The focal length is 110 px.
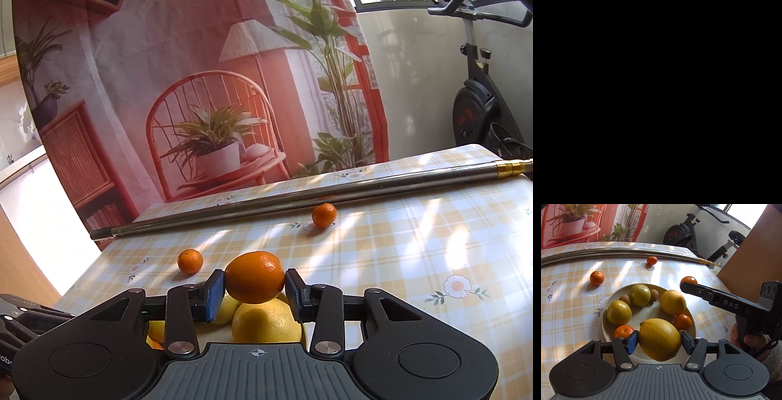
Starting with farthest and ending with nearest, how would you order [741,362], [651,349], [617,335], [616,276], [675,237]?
[675,237], [616,276], [617,335], [651,349], [741,362]

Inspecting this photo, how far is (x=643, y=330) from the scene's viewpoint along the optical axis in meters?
0.132

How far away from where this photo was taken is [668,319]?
0.258 metres

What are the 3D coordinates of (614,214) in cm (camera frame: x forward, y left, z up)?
(54.3, 31.2, 64.1)

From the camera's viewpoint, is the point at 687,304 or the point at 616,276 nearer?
the point at 616,276

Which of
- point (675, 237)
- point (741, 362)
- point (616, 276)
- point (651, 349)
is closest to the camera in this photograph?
point (741, 362)

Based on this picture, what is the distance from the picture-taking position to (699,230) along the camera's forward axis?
117.0 cm

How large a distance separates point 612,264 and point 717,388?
0.365m

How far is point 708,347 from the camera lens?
0.089 metres

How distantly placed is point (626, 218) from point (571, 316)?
86.9 centimetres

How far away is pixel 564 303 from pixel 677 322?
0.842 feet

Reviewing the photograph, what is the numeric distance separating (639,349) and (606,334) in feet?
0.209

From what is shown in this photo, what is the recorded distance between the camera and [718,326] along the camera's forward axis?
321 mm

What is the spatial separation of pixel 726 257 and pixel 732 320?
2.370ft

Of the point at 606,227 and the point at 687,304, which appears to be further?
the point at 606,227

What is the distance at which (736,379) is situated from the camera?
4.0 cm

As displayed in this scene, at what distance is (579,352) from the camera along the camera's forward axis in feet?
0.209

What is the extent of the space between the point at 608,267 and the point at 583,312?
0.163 m

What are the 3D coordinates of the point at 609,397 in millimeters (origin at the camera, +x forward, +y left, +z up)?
(34, 22, -41)

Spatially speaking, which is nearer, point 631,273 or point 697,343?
point 697,343

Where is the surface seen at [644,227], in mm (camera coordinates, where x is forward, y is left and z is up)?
(1219, 194, 1034)

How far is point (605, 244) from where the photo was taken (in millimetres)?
380

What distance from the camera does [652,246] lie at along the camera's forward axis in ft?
1.641
